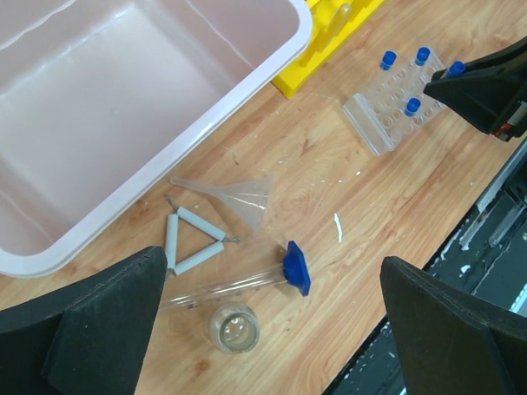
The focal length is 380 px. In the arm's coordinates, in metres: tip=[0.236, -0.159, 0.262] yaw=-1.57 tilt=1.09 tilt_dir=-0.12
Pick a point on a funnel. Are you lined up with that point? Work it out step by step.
Funnel: pixel (244, 195)
Where the gripper would land, going straight down: (218, 276)
Gap right in the picture ≈ 0.024 m
Gap up in the picture ≈ 0.088 m
Picture right, in the arm's axes = (cos(yaw), sin(yaw)) = (cos(-1.57), sin(-1.57)) = (0.001, -1.000)
Picture up, in the arm's axes = (-sin(yaw), cos(yaw)) = (1.000, 0.001)
Move = gap right × picture right + gap up × picture up = 0.024 × (0.001, -1.000) + 0.088 × (1.000, 0.001) = (0.088, -0.024) m
Goal = tip + move = (0.236, -0.159) + (0.088, -0.024) = (0.324, -0.183) m
Length of the move = √(0.088² + (-0.024)²) = 0.091 m
Lined up (within 0.02 m)? 0.091 ≥ 0.02, so no
